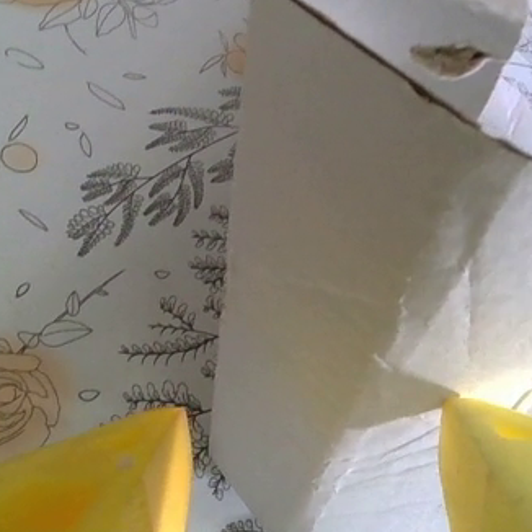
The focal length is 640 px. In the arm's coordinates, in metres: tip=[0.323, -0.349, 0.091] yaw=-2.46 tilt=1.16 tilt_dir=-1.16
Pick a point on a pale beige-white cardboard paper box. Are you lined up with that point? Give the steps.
Pale beige-white cardboard paper box: pixel (420, 263)
Spot straight below the gripper: (316, 436)
Offset right in the picture ≈ -0.009 m, after correcting for the viewing angle (in raw pixels, the point is right of the landing spot)
Offset up in the picture ≈ 0.006 m
Picture right, in the arm's axes = (cos(yaw), sin(yaw)) = (cos(-2.46), sin(-2.46)) = (-0.777, -0.630)
Picture up, in the arm's axes = (-sin(yaw), cos(yaw)) = (0.630, -0.777)
Move = offset right × picture right + offset up × picture up = -0.009 × (-0.777, -0.630) + 0.006 × (0.630, -0.777) = (0.011, 0.001) m
Goal = tip + move = (0.323, -0.349) + (0.011, 0.001) = (0.334, -0.348) m
Distance to move = √(0.011² + 0.001²) = 0.011 m
Lined up (within 0.02 m)? 0.011 < 0.02, so yes
